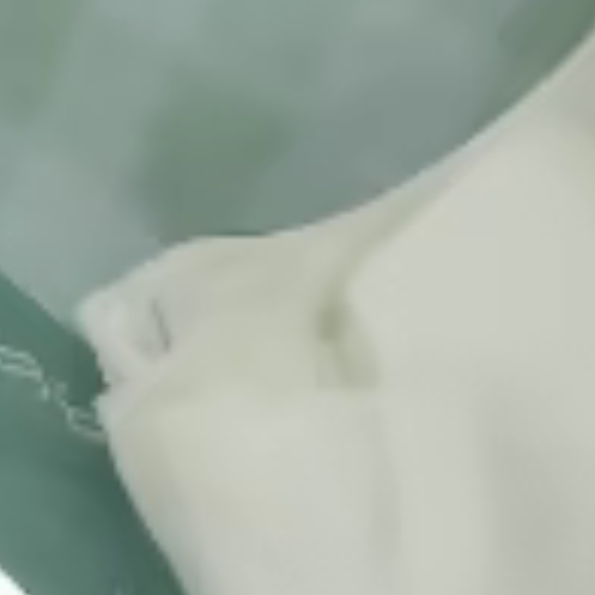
**Question:** What is the distance between point (88, 3) and point (355, 555), measured point to point? Use centimetres.
**Answer:** Around 17.2 centimeters, point to point.

**Question:** what depth is point (355, 555) at
Use centimetres.
**Answer:** The depth is 34.3 centimeters.

**Question:** How far into the scene is point (555, 118), counting from the camera? Use centimetres.
**Answer:** 32.3 centimeters, roughly.

**Question:** What's the distance from my viewpoint to point (221, 531)? Use centimetres.
**Answer:** Around 34.6 centimeters.

**Question:** Quick one: depth of point (88, 3)? Use centimetres.
**Answer:** 40.1 centimeters from the camera.

